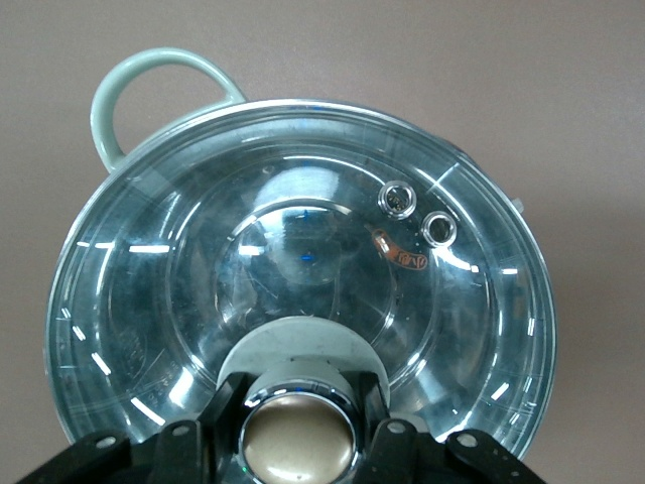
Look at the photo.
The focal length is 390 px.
<question>How far off is the spot at (367, 368) from whoever took this picture? Answer in centimeters.</question>
<answer>16</answer>
<question>How far off is the pale loop handle at (151, 91) from whoever took this picture? Answer in centimeters.</question>
<answer>29</answer>
<question>How far off is the round knob at (297, 434) from whoever took this picture? Answer in centimeters.</question>
<answer>13</answer>
<question>How far off is the spot at (264, 173) from whoever took this picture? Answer in centimeters.</question>
<answer>22</answer>
<question>How far off is the spot at (170, 439) from whoever took this picture? Answer in centimeters.</question>
<answer>11</answer>
<question>How far off is the spot at (547, 76) from whoever took this picture? Answer in centimeters.</question>
<answer>30</answer>
<question>camera to the spot at (552, 101) longer than camera to the spot at (327, 467)? (yes/no)</question>
<answer>Yes.</answer>
<question>How far away does the spot at (126, 108) sit from the point where this was shot? Answer in centimeters.</question>
<answer>29</answer>
